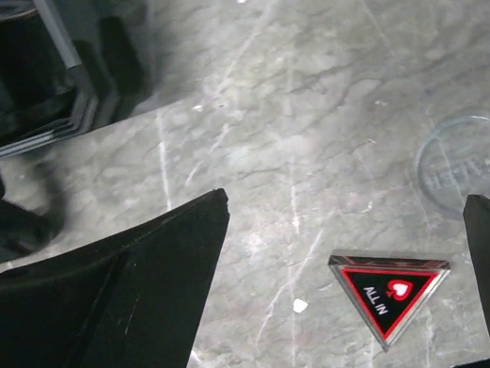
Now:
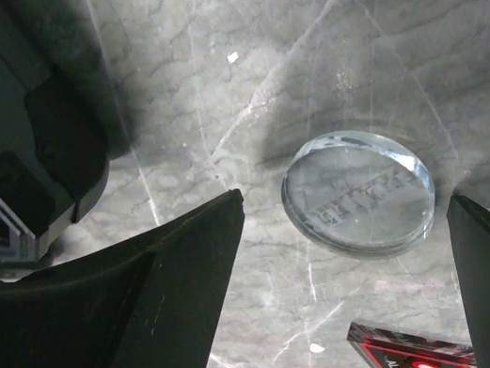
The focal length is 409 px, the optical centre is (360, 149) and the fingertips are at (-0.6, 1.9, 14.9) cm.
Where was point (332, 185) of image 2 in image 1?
[311, 88]
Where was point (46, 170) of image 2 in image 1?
[108, 66]
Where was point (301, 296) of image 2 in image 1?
[285, 231]
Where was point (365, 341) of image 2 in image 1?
[344, 264]
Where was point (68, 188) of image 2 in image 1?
[118, 86]
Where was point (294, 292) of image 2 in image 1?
[279, 227]
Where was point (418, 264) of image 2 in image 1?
[379, 167]
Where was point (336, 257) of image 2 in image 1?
[315, 173]
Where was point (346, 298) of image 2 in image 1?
[325, 224]
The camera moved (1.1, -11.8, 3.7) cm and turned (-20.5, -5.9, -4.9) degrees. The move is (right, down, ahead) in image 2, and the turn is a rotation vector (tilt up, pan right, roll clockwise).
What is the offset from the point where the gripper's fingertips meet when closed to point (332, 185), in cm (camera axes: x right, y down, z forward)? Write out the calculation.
Match in image 1: (311, 88)
Lens distortion: small
Without the rotation = (311, 88) rotated by (20.5, 5.9, 4.9) degrees = (363, -79)
Disparity in y = -79 - 185 = -264 px
Pixels from centre = -79 - 149 = -228 px
Depth = (focal length × move down - pixels from centre × move ahead) / disparity = (409 × (-11.8) - (-228) × 3.7) / (-264) = (-4826.2 - (-843.6)) / (-264) = -3982.6 / (-264) = 15.1 cm
Right of the camera = (x - centre x) × depth / focal length = (332 - 360) × 15.1 / 409 = -1.0 cm
Down from the camera = (y - centre y) × depth / focal length = (185 - 149) × 15.1 / 409 = 1.3 cm
From the fingertips = (right, down, depth) - fingertips = (-1.0, 1.3, 15.1) - (-0.6, 1.9, 14.9) = (-0.4, -0.6, 0.2) cm
Between the fingers? maybe
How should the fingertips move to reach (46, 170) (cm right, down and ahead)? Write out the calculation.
Match in image 1: (108, 66)
Lens distortion: small
Without the rotation = (108, 66) rotated by (20.5, 5.9, 4.9) degrees = (144, -119)
Disparity in y = -119 - 170 = -289 px
Pixels from centre = -119 - 149 = -268 px
Depth = (focal length × move down - pixels from centre × move ahead) / disparity = (409 × (-11.8) - (-268) × 3.7) / (-289) = (-4826.2 - (-991.6)) / (-289) = -3834.6 / (-289) = 13.3 cm
Right of the camera = (x - centre x) × depth / focal length = (46 - 360) × 13.3 / 409 = -10.2 cm
Down from the camera = (y - centre y) × depth / focal length = (170 - 149) × 13.3 / 409 = 0.7 cm
From the fingertips = (right, down, depth) - fingertips = (-10.2, 0.7, 13.3) - (-0.6, 1.9, 14.9) = (-9.6, -1.2, -1.6) cm
Between the fingers? no
